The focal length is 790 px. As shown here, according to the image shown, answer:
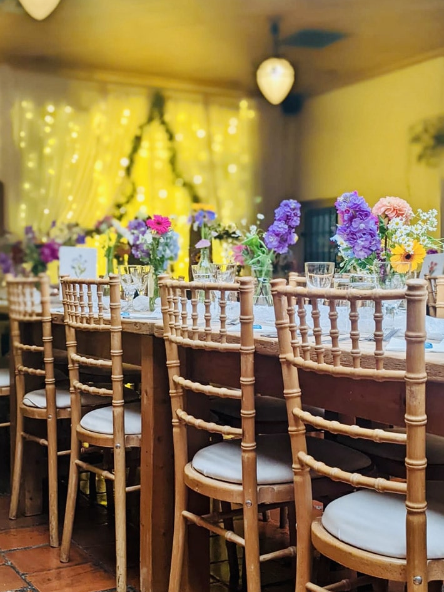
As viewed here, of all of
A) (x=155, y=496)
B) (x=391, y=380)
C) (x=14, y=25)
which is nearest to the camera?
(x=391, y=380)

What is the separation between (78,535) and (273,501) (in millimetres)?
1340

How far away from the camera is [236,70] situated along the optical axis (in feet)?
16.0

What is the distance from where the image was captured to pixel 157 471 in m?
2.16

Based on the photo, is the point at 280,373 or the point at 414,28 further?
the point at 414,28

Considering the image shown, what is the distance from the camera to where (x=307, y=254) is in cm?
476

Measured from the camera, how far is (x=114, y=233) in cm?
450

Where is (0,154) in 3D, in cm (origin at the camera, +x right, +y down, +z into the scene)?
(-116, -74, 416)

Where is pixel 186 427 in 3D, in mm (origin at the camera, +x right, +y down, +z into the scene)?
(-88, 327, 1972)

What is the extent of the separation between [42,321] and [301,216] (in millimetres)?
2492

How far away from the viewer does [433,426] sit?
4.41 feet

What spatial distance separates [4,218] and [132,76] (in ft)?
3.98

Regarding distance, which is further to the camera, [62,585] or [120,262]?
[120,262]

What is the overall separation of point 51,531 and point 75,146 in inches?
96.0

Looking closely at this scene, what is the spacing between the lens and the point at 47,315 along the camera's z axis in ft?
8.88

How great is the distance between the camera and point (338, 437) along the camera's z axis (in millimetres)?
2388

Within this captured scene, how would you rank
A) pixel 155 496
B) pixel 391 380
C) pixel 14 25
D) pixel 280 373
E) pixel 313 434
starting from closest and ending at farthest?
pixel 391 380, pixel 280 373, pixel 155 496, pixel 313 434, pixel 14 25

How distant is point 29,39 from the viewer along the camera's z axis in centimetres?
428

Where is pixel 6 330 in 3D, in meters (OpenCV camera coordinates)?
(-1.05, 0.17, 3.84)

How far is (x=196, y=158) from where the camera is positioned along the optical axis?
4.80 metres

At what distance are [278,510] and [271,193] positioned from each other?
248 cm

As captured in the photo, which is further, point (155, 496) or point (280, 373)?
point (155, 496)

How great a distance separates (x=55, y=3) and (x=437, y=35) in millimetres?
2090
